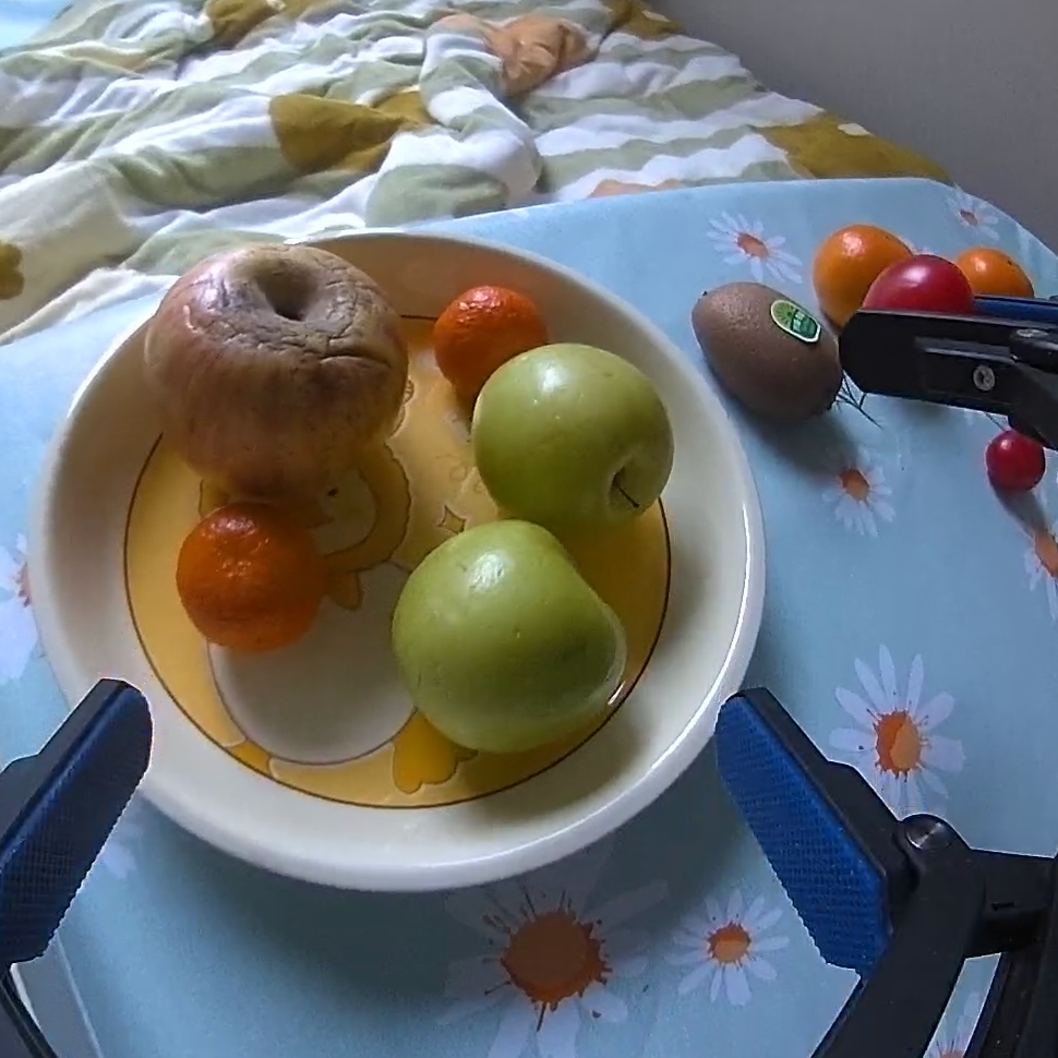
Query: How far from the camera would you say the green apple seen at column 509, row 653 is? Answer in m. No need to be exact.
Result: approx. 0.13 metres
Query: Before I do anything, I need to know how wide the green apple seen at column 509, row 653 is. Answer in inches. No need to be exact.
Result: approx. 2 inches
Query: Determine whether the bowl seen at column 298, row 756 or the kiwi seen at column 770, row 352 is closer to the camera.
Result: the bowl
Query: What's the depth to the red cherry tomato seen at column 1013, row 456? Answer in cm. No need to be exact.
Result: approx. 22 centimetres
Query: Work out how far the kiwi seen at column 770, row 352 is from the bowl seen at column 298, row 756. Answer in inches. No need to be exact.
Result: approx. 8 inches
